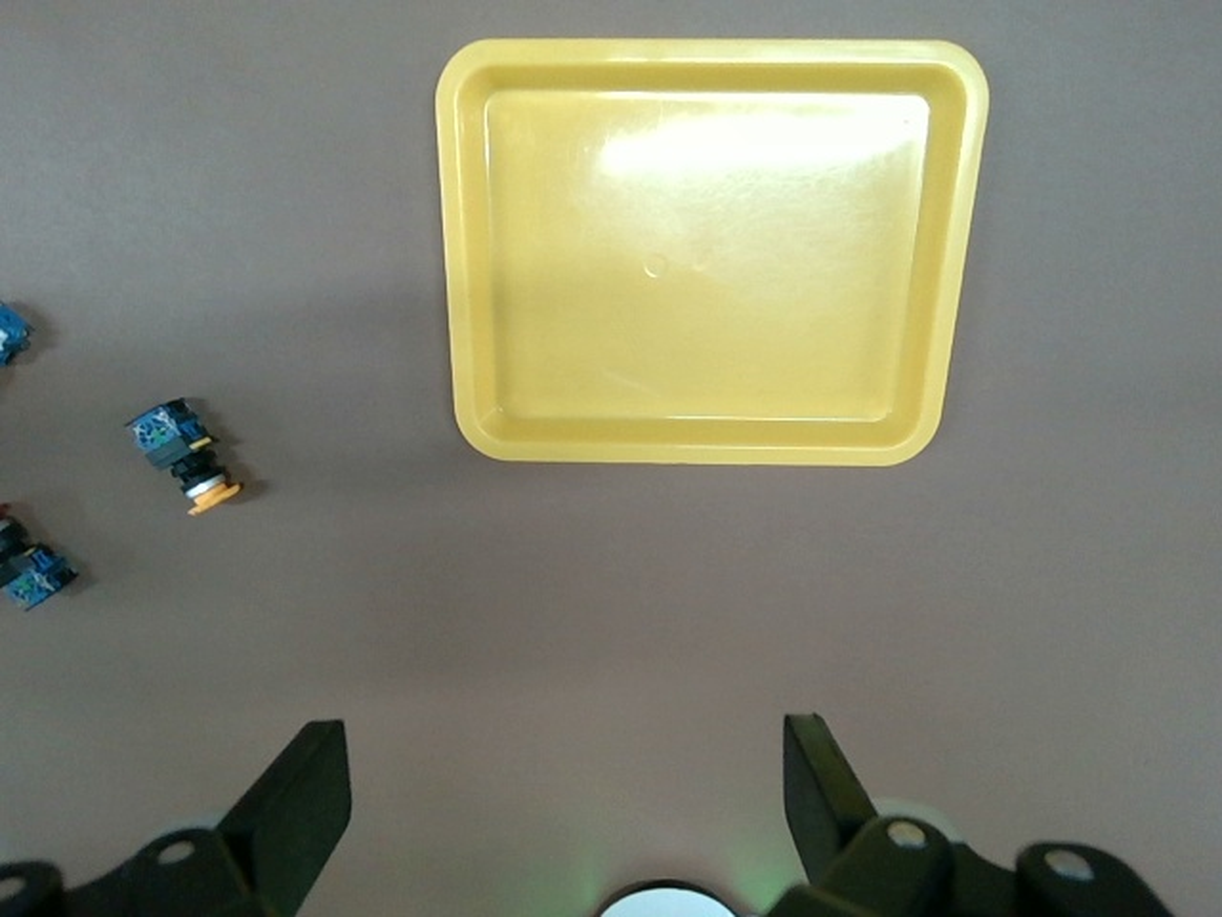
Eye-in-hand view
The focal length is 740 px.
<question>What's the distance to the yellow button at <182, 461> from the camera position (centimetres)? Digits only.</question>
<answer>52.4</answer>
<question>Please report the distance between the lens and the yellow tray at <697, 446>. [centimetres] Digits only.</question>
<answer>51.0</answer>
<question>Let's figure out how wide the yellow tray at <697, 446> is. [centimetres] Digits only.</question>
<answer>33.1</answer>
